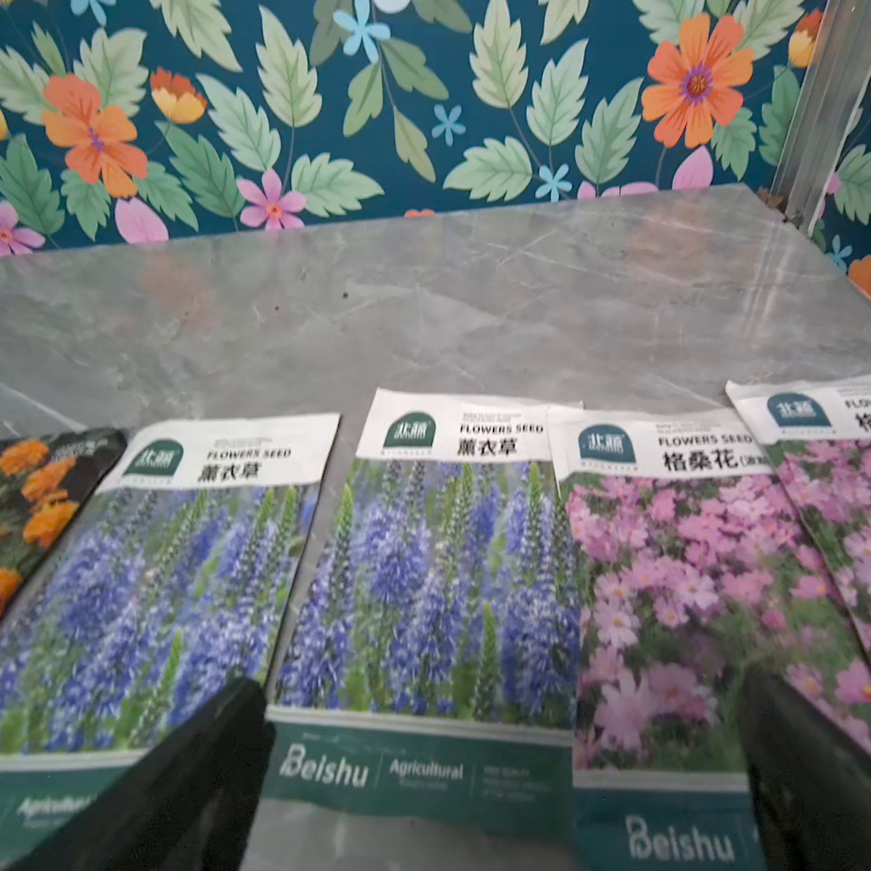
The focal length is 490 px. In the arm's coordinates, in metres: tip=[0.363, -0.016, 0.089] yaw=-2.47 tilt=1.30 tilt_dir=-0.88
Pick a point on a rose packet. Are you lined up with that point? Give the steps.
Rose packet: pixel (703, 575)
Spot straight below the gripper: (516, 811)
Offset right in the image ≈ 0.075 m
Offset up in the image ≈ 0.068 m
Image right, in the arm's axes = (cos(yaw), sin(yaw)) = (cos(-2.47), sin(-2.47)) = (-0.783, -0.622)
Image up, in the arm's axes = (-sin(yaw), cos(yaw)) = (0.622, -0.783)
Move = offset right × image right + offset up × image up = 0.075 × (-0.783, -0.622) + 0.068 × (0.622, -0.783) = (-0.016, -0.100) m
Goal = tip + move = (0.363, -0.016) + (-0.016, -0.100) = (0.347, -0.116) m
Distance to move = √((-0.016)² + (-0.100)²) = 0.101 m
Lined up (within 0.02 m)? 0.101 ≥ 0.02, so no
